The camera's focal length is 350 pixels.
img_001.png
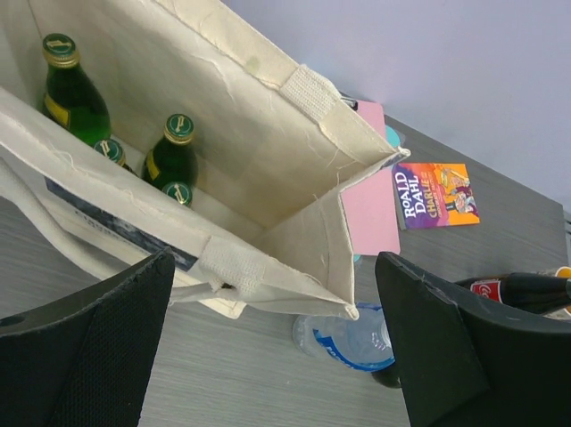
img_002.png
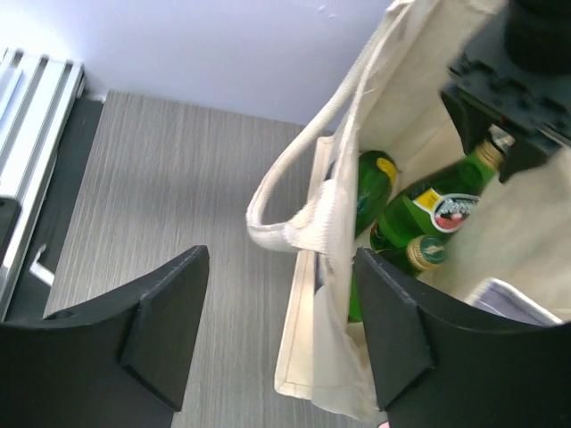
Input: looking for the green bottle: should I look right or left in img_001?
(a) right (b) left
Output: b
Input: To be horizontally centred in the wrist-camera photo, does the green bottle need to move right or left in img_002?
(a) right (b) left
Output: b
